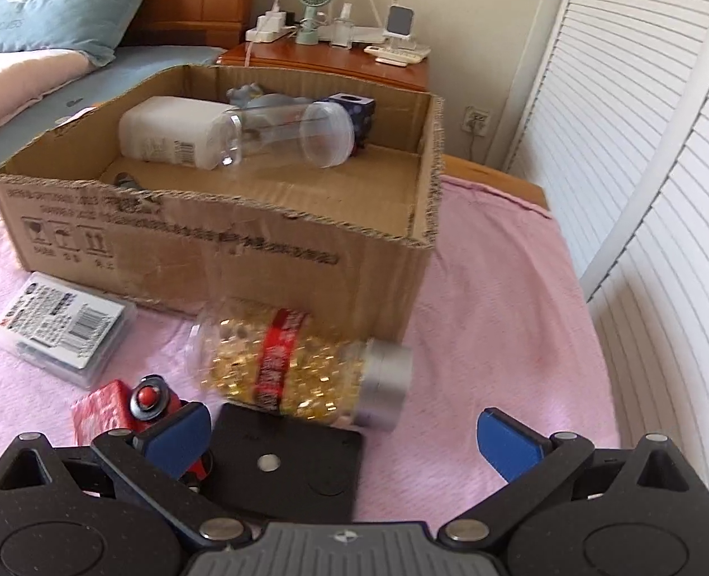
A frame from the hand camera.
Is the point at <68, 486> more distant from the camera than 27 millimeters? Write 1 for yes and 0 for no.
1

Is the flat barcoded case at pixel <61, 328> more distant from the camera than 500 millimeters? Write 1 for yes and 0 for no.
0

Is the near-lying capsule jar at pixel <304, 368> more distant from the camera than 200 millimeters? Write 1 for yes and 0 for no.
0

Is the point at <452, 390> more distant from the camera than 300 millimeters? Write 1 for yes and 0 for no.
0

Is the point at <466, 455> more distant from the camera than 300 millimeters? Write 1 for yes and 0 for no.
0

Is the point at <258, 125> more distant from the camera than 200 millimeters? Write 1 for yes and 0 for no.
1

